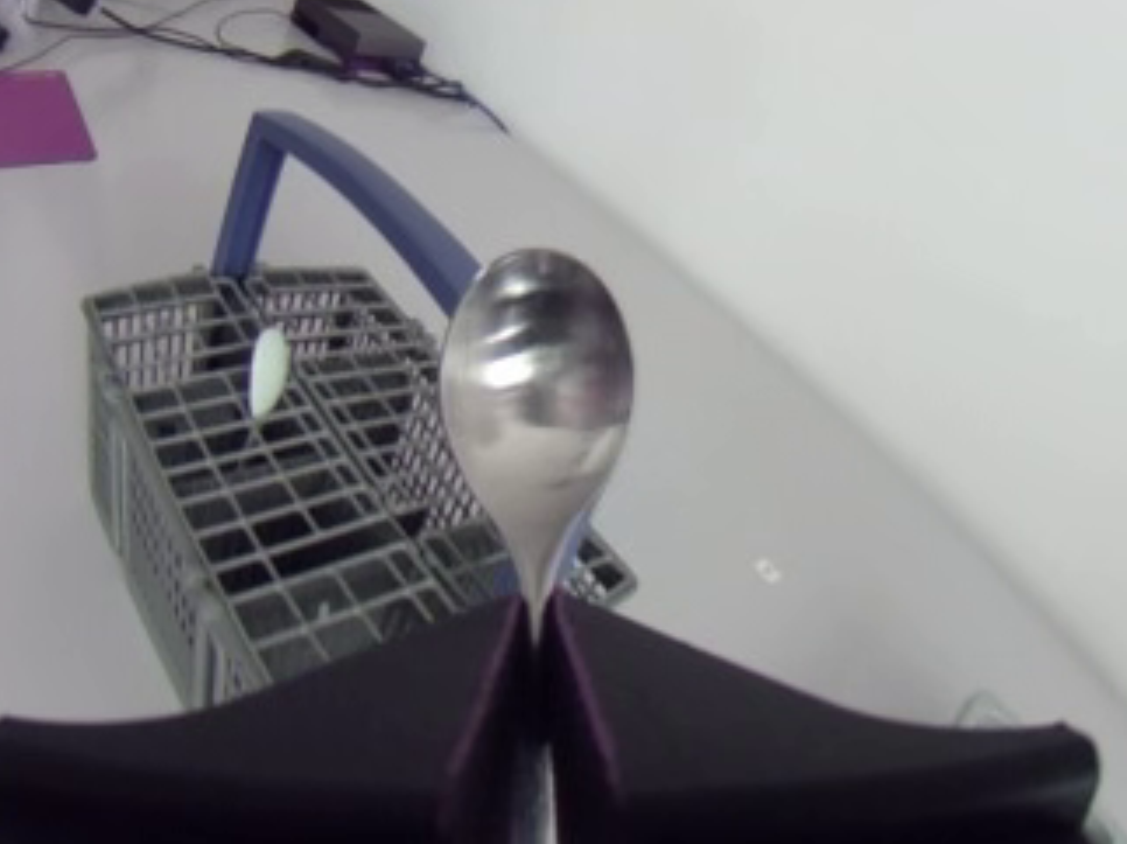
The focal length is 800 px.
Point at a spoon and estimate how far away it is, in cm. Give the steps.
Pixel: (533, 372)
Opposite edges: (453, 446), (621, 446)
Size in the image = 621 - 453 = 168 px
Real size ≈ 2.3 cm
Depth = focal length × real size / size in the image = 800 × 2.3 / 168 = 11.0 cm
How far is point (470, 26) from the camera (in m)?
1.070
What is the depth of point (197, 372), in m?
0.301
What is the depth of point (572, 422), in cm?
10.4
